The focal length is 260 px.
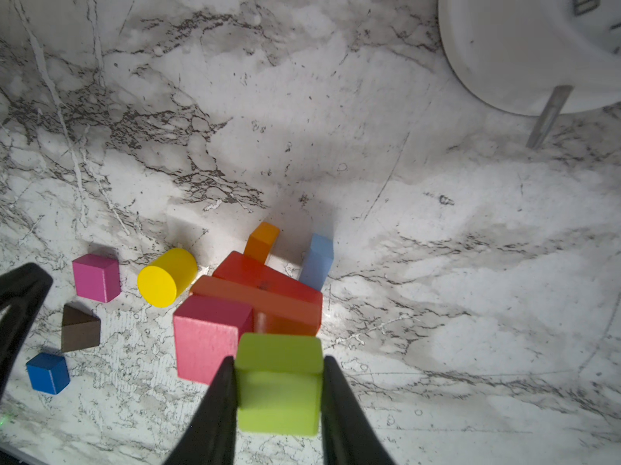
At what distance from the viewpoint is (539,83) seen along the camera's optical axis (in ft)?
0.390

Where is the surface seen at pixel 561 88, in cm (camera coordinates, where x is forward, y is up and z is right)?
(11.6, 5.5, 10.0)

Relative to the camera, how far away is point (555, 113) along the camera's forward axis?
11.8cm

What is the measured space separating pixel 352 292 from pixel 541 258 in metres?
0.112

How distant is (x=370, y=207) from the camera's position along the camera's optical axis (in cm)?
17.1

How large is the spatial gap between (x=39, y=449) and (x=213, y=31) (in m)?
0.472

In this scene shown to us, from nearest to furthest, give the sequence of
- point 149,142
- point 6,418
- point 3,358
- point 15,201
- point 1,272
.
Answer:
point 3,358, point 149,142, point 15,201, point 1,272, point 6,418

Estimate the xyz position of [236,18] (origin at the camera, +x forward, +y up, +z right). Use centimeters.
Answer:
(14.4, 11.7, -4.3)

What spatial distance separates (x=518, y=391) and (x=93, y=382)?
366 millimetres

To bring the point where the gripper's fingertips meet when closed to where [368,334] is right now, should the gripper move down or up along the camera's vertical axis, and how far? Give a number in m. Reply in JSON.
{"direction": "down", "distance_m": 0.022}

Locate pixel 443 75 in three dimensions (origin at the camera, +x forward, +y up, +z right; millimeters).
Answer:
(147, 80, 70)

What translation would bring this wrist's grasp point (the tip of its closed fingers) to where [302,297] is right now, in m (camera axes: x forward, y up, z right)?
(0.046, 0.015, 0.007)

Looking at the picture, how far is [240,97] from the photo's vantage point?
157mm

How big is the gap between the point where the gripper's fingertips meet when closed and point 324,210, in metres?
0.101

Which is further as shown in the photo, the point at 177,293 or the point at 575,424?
the point at 575,424

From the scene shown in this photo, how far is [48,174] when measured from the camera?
18.3 centimetres

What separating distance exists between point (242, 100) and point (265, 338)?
0.134 metres

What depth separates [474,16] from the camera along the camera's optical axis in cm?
11.9

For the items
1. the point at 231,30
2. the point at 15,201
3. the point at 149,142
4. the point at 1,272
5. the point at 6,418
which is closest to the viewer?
the point at 231,30

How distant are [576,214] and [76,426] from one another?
469mm

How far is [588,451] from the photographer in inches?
8.22

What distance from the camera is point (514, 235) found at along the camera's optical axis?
16.9 centimetres

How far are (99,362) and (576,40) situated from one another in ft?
1.221

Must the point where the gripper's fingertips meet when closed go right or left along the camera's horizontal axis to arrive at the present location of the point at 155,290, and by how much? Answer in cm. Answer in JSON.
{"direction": "left", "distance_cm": 9.4}

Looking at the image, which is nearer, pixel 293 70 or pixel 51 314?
pixel 293 70

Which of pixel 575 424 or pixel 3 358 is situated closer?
pixel 3 358

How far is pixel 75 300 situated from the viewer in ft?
0.711
